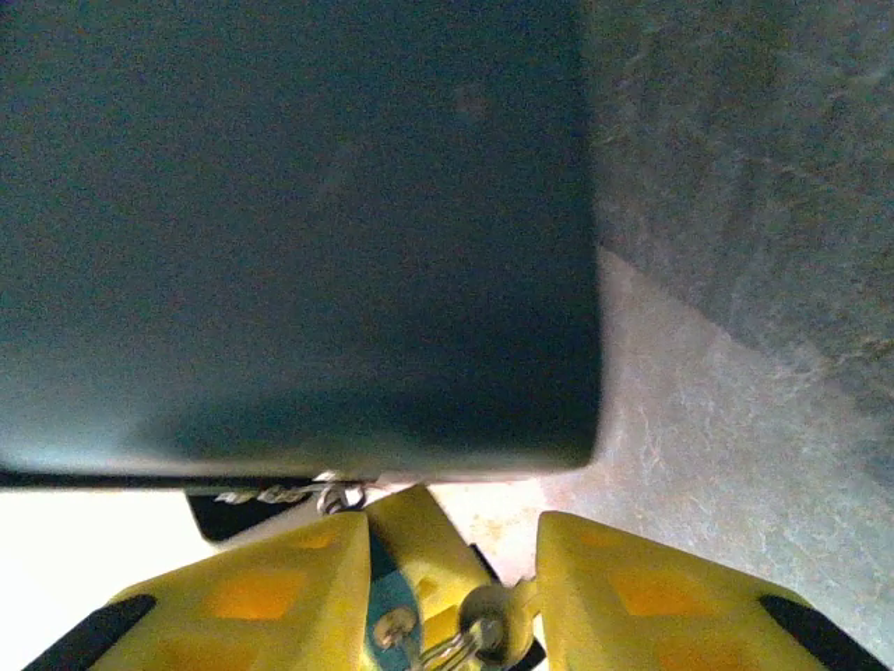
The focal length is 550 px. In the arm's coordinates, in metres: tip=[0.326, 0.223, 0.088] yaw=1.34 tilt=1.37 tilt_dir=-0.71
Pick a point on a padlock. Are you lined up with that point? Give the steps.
Padlock: pixel (380, 619)
Where the gripper would land, going straight down: (836, 361)
Offset right in the image ≈ 0.011 m, after correcting for the viewing angle (in raw pixels, the point is left of the landing spot)
Offset up in the image ≈ -0.010 m
Image right, in the arm's axes = (cos(yaw), sin(yaw)) = (cos(1.34), sin(1.34)) = (0.229, 0.973)
Image up, in the arm's axes = (-sin(yaw), cos(yaw)) = (-0.973, 0.229)
Move = offset right × image right + offset up × image up = 0.011 × (0.229, 0.973) + (-0.010) × (-0.973, 0.229) = (0.012, 0.008) m
New position = tip + move = (0.326, 0.223) + (0.012, 0.008) = (0.338, 0.231) m
Distance to move = √(0.012² + 0.008²) = 0.014 m
Lined up (within 0.02 m)? 0.014 < 0.02, so yes
